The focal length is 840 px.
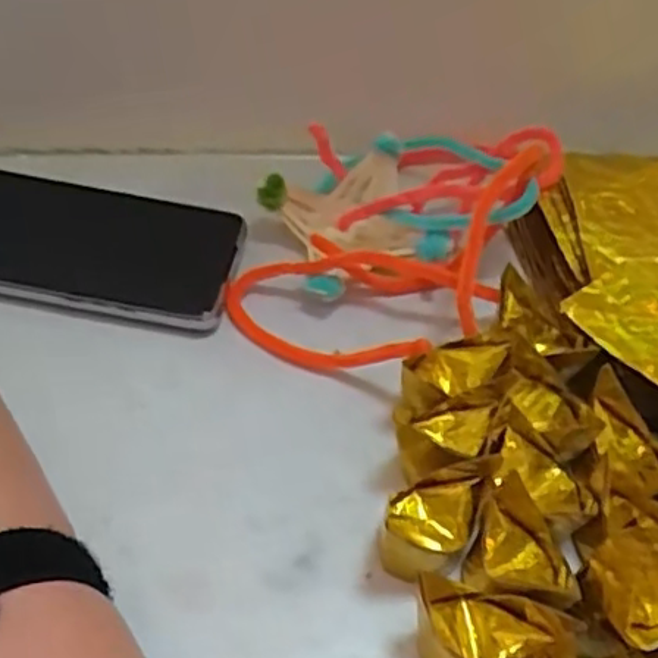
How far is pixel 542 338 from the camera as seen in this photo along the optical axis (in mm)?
415

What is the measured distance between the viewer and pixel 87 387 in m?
0.390

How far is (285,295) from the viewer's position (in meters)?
0.432

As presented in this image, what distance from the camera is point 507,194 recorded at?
1.409 feet

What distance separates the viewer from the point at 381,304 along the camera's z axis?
0.439 metres

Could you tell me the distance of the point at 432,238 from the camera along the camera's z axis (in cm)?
43.7

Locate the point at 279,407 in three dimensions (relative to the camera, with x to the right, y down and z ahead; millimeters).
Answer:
(-23, 37, 389)

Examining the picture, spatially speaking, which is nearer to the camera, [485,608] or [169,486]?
[485,608]

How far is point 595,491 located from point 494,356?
7.8 cm

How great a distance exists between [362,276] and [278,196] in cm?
5.9

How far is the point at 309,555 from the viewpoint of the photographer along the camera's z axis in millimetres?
345

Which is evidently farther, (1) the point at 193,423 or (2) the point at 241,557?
(1) the point at 193,423

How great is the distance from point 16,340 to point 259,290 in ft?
0.392

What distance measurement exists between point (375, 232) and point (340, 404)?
105mm

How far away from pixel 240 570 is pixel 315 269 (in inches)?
6.18

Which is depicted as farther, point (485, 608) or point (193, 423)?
point (193, 423)

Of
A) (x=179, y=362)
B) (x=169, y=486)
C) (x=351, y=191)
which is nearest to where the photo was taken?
(x=169, y=486)

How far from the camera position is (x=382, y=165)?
1.510ft

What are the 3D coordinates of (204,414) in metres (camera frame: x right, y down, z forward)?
(-0.057, 0.040, 0.384)

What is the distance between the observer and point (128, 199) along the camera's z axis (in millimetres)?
449

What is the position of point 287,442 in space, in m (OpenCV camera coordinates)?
(-0.019, 0.051, 0.376)

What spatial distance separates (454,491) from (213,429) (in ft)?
0.369

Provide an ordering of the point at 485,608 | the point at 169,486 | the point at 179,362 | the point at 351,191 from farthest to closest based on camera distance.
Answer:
the point at 351,191 > the point at 179,362 > the point at 169,486 > the point at 485,608
